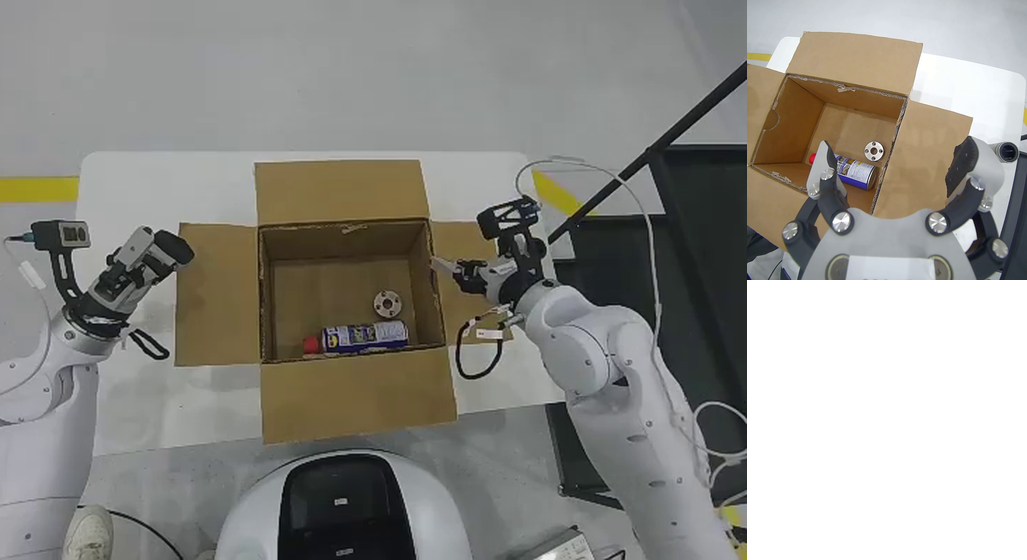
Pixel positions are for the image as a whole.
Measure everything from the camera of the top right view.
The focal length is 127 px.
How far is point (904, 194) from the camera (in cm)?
21.6
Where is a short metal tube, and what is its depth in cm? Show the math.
Pixel: (1005, 151)
Endpoints: (1000, 142), (1014, 161)
Span in pixels = √((1014 - 1000)² + (161 - 142)²) = 24 px
True span ≈ 5.6 cm
Depth = focal length × true span / span in pixels = 127 × 5.6 / 24 = 29.6 cm
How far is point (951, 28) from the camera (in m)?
1.205
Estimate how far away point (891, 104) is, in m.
0.297
